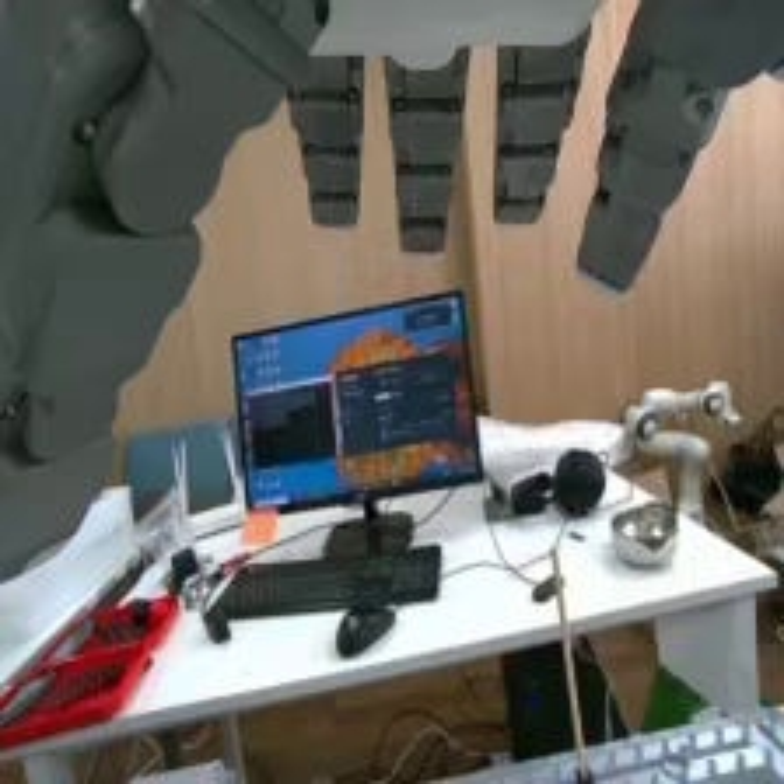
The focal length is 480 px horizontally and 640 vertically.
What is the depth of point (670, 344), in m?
2.764
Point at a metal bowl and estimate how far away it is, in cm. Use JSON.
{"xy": [642, 537], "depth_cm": 82.0}
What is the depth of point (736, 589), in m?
0.737
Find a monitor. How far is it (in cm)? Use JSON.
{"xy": [362, 407], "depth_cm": 109.2}
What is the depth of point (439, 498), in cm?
126.9
